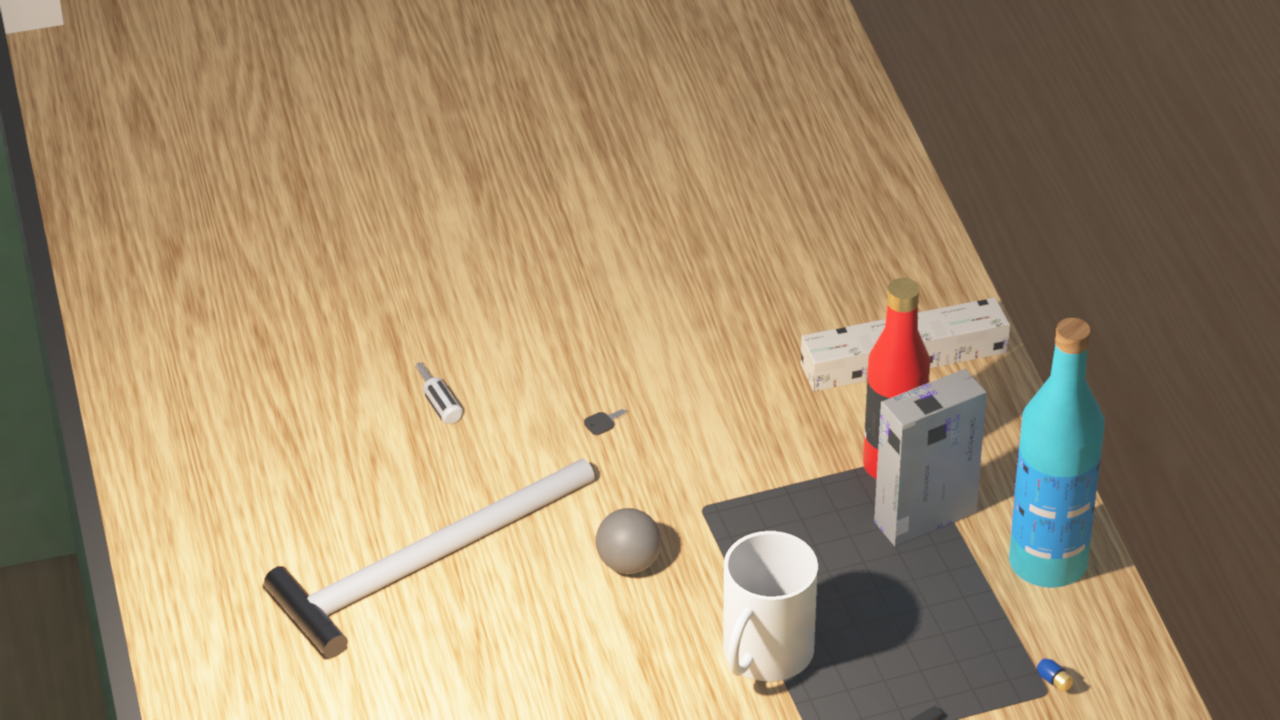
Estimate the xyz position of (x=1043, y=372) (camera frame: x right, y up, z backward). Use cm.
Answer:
(56.1, -1.7, -466.9)

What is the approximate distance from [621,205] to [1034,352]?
1.234 m

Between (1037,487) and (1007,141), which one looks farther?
(1007,141)

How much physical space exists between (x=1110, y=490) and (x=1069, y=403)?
1.466 m

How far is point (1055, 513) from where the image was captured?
3134mm

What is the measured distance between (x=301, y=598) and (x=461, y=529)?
0.568 feet

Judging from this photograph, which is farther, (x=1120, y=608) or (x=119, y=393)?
(x=119, y=393)

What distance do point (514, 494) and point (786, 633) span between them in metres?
0.340

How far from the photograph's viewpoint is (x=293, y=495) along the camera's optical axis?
3.302 m

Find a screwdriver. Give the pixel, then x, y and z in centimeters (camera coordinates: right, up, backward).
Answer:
(440, 396), at (-20.0, -3.7, -336.9)

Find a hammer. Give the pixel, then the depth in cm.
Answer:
[411, 558], 320.7 cm

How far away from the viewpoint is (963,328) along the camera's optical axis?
11.187 feet

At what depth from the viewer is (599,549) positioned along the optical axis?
319.6 cm

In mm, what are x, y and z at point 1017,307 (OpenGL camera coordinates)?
(536, 75, -4767)

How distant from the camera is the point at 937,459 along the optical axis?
3190mm

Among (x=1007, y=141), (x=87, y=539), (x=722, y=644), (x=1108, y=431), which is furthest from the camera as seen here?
(x=1007, y=141)

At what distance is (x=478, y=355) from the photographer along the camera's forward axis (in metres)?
3.446

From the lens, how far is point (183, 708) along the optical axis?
10.177 feet

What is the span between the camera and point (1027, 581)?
3.208 meters
